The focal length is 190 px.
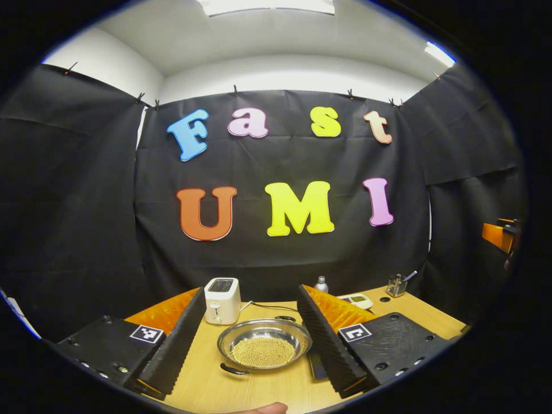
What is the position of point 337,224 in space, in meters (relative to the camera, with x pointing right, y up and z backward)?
(0.333, -0.104, -0.942)

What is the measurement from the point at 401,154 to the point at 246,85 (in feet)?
3.925

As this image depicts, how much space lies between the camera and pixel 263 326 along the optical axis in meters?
0.474

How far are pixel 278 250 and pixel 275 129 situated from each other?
0.772 m

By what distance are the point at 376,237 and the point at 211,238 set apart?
909 mm

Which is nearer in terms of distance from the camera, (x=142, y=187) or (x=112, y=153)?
(x=112, y=153)

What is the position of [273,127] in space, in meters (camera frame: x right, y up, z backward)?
(-0.004, 0.532, -0.992)

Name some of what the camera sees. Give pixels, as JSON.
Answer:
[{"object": "table", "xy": [210, 384]}]

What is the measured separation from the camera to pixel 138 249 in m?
0.774

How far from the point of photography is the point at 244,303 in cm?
73.9

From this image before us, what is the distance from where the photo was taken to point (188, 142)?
91.1cm

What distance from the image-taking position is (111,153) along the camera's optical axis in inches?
24.89

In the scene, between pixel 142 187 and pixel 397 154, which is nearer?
pixel 142 187

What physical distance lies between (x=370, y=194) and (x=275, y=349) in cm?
96.6

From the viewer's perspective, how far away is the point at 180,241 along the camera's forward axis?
85.3 centimetres

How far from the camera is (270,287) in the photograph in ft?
2.852

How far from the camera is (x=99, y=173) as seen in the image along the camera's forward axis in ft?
1.854

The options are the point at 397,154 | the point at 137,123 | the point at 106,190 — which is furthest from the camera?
the point at 397,154
